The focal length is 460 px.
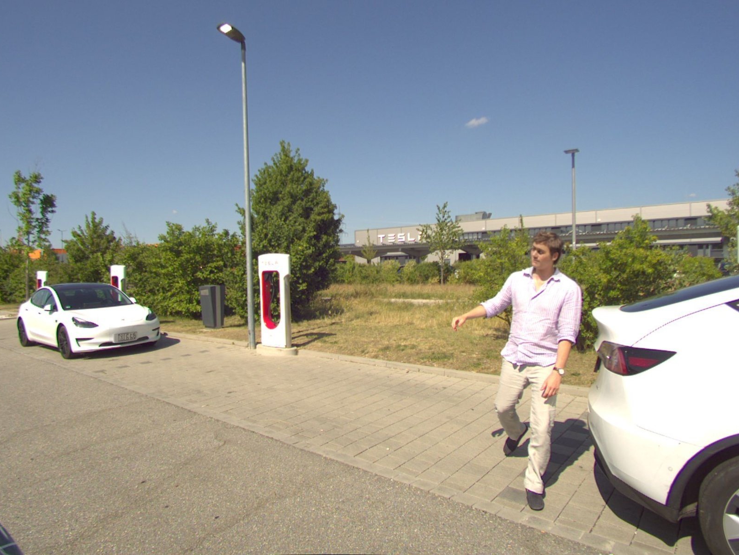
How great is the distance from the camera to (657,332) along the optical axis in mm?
2599

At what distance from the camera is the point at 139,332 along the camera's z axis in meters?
9.00

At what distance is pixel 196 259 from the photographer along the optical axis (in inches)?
554

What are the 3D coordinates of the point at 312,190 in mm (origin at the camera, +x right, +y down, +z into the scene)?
(-1986, -2933, 15901)

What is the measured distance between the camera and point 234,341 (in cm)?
957

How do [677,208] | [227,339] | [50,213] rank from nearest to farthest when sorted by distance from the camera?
[227,339]
[50,213]
[677,208]

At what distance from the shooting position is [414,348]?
7849 mm

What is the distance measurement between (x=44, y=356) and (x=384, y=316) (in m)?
7.82

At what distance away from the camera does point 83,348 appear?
27.5 feet

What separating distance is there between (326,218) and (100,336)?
8.73m

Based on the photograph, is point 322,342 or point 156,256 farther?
point 156,256

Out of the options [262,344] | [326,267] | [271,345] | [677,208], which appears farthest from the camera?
[677,208]

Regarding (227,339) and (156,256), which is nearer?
(227,339)

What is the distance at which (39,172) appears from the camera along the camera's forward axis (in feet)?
62.9

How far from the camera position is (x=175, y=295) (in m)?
15.6

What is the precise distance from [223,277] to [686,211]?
204ft

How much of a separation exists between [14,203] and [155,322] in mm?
14601

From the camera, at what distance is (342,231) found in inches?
674

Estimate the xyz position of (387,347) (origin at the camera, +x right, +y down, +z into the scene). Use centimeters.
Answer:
(29, 116, 797)

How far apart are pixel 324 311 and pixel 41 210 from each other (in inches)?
576

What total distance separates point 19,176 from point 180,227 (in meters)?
10.1

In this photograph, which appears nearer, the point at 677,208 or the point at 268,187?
the point at 268,187

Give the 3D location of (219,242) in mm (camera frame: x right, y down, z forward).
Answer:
(-4836, -1091, 14481)
